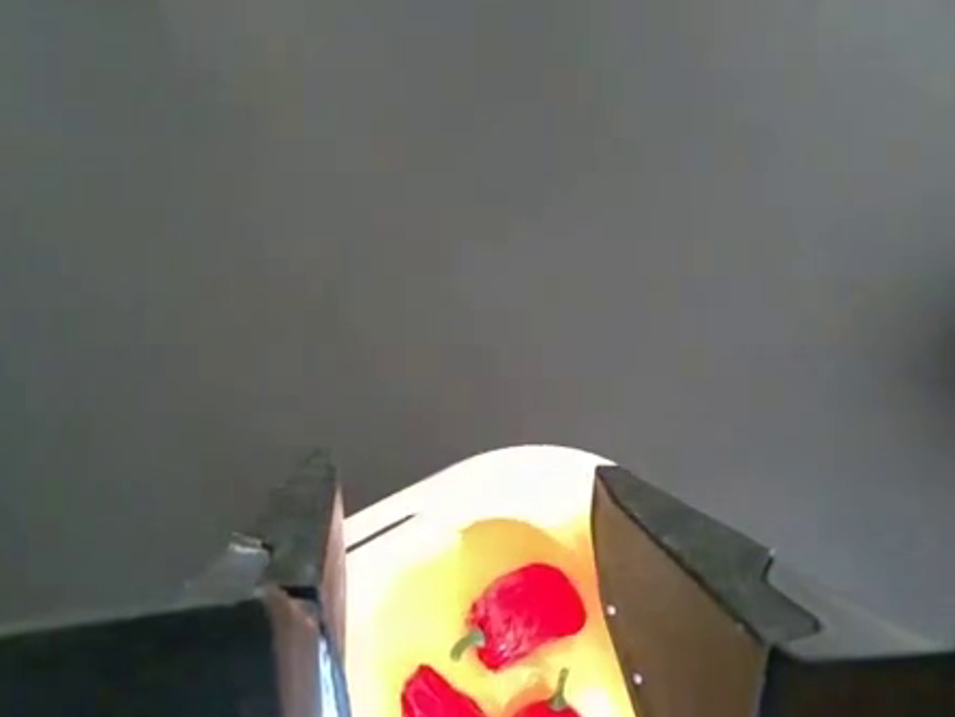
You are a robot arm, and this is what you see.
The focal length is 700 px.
the red pepper at [529, 612] maximum length = 4 cm.
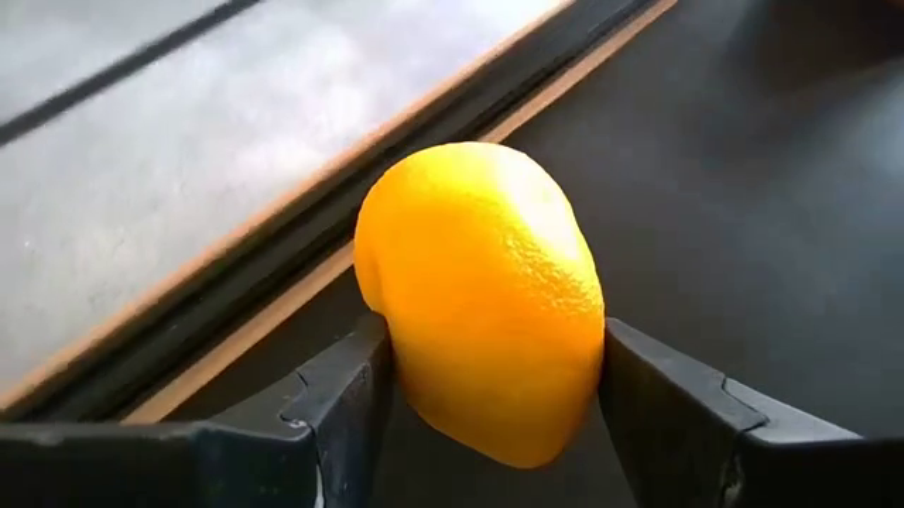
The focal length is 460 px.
the yellow lemon at [475, 270] maximum length = 7 cm.
